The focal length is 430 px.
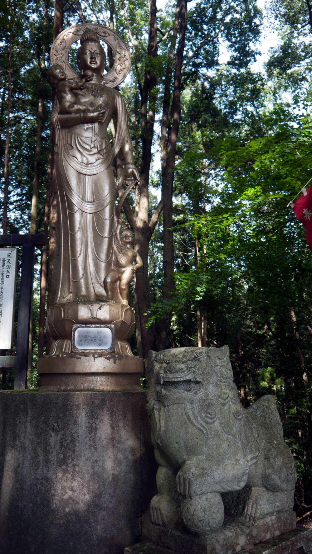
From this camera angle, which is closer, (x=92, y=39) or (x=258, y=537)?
(x=258, y=537)

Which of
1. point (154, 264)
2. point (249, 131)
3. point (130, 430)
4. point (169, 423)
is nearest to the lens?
point (169, 423)

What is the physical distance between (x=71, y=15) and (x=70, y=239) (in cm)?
1367

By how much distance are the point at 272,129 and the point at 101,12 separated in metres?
8.53

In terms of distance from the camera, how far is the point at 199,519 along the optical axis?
232 cm

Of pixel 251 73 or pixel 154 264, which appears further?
pixel 154 264

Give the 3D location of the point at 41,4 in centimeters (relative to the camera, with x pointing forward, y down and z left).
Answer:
(1423, -895, 377)

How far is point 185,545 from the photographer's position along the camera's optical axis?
2430 millimetres

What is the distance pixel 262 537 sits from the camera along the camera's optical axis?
2654 millimetres

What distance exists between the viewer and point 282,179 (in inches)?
273

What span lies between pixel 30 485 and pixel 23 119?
50.2 ft

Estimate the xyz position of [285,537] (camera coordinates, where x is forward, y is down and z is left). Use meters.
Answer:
(2.73, 1.64, -0.81)

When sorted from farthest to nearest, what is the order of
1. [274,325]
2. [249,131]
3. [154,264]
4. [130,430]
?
1. [154,264]
2. [249,131]
3. [274,325]
4. [130,430]

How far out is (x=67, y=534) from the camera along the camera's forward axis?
3020 mm

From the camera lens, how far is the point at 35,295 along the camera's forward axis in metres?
23.7

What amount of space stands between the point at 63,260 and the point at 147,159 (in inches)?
311

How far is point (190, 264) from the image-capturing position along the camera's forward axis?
15.8 meters

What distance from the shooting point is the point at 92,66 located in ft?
15.5

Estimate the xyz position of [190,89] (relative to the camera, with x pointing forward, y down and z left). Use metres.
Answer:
(15.51, -6.72, -1.24)

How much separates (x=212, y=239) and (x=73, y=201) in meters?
4.62

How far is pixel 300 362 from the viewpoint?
30.6 feet

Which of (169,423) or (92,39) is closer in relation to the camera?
(169,423)

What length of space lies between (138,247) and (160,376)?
311 inches
